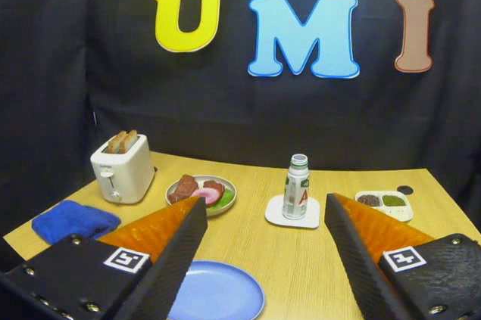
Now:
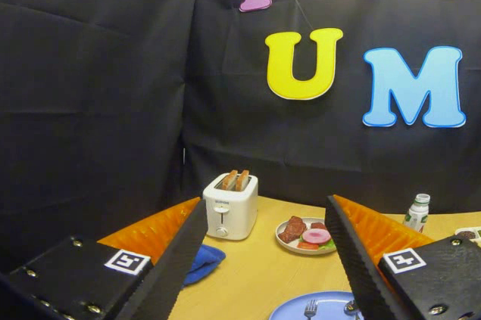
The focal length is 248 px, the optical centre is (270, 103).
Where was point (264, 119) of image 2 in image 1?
[157, 75]
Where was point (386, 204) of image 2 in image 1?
[276, 159]
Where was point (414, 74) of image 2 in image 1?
[302, 21]
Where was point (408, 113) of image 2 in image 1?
[295, 61]
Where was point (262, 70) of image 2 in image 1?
[151, 25]
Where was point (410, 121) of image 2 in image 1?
[297, 70]
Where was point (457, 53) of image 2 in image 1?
[352, 0]
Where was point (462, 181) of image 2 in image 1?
[361, 133]
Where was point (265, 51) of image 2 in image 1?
[153, 6]
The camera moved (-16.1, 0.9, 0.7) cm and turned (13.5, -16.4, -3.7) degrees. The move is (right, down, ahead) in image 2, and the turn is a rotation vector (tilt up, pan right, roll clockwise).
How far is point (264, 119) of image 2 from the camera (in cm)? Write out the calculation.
Match in image 1: (157, 75)
Lens distortion: too large to triangulate
Depth by eye ≈ 105.7 cm
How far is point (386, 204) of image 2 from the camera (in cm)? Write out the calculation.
Match in image 1: (276, 159)
Lens distortion: too large to triangulate
Depth by eye ≈ 77.7 cm
